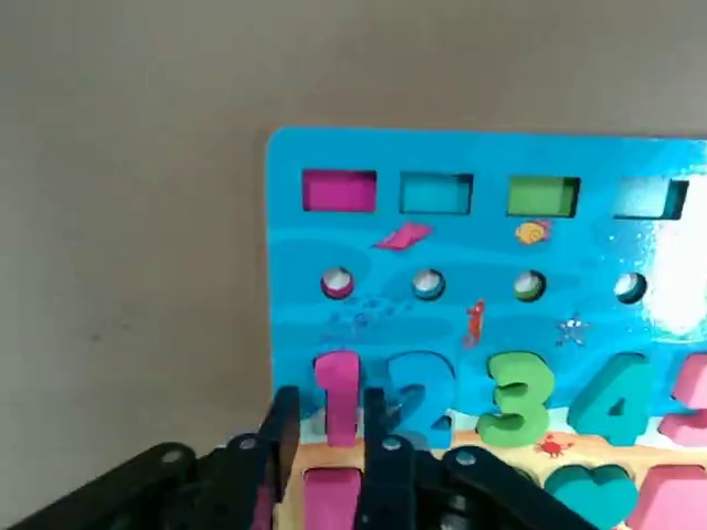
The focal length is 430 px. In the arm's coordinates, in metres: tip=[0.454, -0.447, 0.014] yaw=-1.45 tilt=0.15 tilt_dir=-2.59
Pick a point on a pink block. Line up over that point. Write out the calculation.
Pink block: pixel (674, 490)
Spot straight below the gripper: (332, 391)
Error right in the picture ≈ 0.145 m
Error up in the picture ≈ -0.050 m
Picture right, in the arm's axes = (cos(yaw), sin(yaw)) = (cos(-1.45), sin(-1.45)) = (0.121, -0.993)
Picture up, in the arm's axes = (-sin(yaw), cos(yaw)) = (0.993, 0.121)
Move = error right × picture right + error up × picture up = 0.145 × (0.121, -0.993) + (-0.050) × (0.993, 0.121) = (-0.032, -0.150) m
Target = tip + move = (0.454, -0.447) + (-0.032, -0.150) = (0.422, -0.597) m
Length of the move = √((-0.032)² + (-0.150)²) = 0.153 m
Lined up before the move (within 0.02 m)? 0.153 ≥ 0.02, so no
